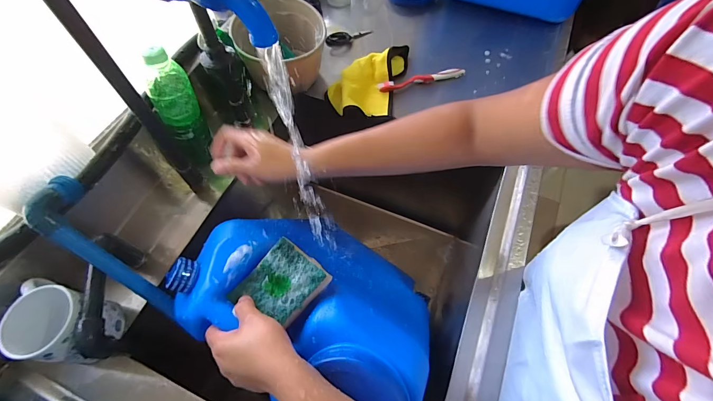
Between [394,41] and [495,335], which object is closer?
[495,335]

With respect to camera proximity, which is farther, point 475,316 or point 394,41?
point 394,41

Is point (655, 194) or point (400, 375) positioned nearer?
point (655, 194)

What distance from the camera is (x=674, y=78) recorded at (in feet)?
0.63

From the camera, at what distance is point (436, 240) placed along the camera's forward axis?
0.87m

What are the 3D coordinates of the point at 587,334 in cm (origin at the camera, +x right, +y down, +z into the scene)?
(14.1, 8.2, 20.3)

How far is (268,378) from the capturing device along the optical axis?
0.960ft

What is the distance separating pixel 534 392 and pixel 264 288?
28.4 cm

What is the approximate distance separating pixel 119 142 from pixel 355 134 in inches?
12.91

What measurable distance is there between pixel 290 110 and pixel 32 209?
1.047 ft

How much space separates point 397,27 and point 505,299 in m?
0.63

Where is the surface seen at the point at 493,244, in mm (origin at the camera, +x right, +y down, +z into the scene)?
(210, 67, 509)

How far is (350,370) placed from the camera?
1.063 feet

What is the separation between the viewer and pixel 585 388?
0.20 m

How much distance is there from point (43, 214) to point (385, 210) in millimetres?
699

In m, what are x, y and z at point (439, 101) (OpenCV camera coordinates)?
(0.173, -0.205, 0.690)

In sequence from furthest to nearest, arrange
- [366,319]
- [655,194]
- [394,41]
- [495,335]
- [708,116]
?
[394,41] → [495,335] → [366,319] → [655,194] → [708,116]

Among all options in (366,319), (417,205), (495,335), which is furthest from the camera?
(417,205)

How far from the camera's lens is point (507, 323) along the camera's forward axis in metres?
0.45

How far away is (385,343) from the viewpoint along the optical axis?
14.17 inches

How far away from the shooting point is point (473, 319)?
0.46m

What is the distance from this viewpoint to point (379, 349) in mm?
348

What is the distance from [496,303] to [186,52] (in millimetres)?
615
